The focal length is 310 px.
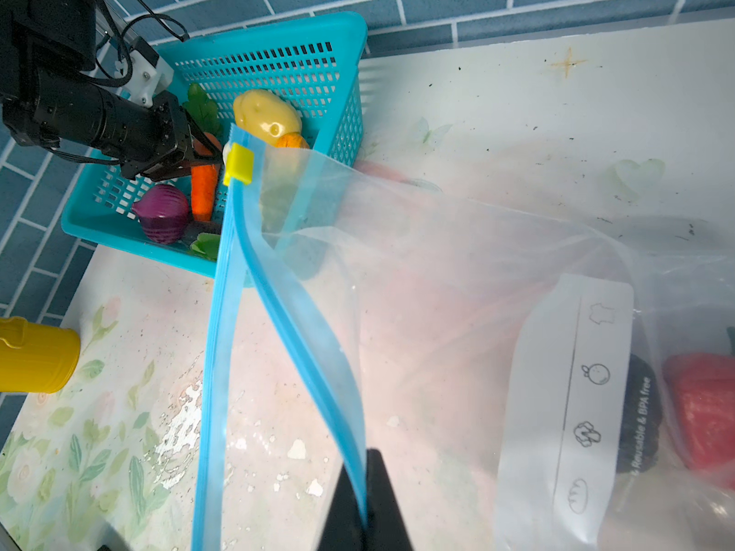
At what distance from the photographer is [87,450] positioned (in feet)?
1.262

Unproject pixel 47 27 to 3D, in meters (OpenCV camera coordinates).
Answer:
(-0.269, -0.194, 0.263)

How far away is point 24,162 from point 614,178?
0.770 m

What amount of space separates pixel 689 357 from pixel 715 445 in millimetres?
54

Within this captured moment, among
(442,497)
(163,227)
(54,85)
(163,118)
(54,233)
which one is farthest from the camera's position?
(54,233)

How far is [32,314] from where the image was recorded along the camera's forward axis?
1.622ft

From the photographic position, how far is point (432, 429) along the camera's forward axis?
10.37 inches

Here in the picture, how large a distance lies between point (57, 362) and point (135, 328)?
0.399ft

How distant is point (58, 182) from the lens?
50.7cm

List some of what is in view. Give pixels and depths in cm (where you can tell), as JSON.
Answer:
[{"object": "zip-top bag", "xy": [460, 286], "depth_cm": 29.5}, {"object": "zipper", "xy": [217, 363]}, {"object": "slider", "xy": [238, 163]}]

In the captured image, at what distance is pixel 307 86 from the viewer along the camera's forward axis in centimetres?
37.8

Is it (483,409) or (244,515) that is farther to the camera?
(244,515)

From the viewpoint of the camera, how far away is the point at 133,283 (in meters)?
0.456

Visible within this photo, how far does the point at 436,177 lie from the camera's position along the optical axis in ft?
1.118

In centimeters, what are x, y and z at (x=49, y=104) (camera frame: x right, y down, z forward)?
(-27.7, -13.9, 27.0)

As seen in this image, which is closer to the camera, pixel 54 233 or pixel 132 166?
pixel 132 166

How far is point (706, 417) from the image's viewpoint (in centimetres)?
20.1

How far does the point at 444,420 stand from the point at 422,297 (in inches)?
4.12
